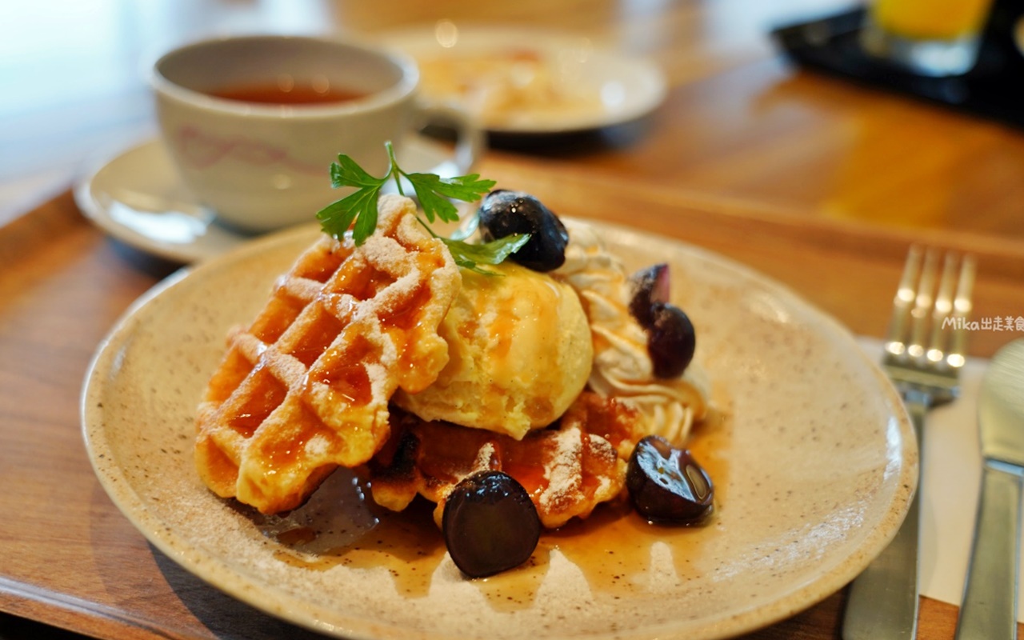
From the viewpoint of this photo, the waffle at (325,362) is 341 millimetres away.
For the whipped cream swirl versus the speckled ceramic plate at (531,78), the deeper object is the speckled ceramic plate.
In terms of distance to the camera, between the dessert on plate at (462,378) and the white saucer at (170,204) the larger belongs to the white saucer.
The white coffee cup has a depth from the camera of 470 millimetres.
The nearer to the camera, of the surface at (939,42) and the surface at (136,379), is the surface at (136,379).
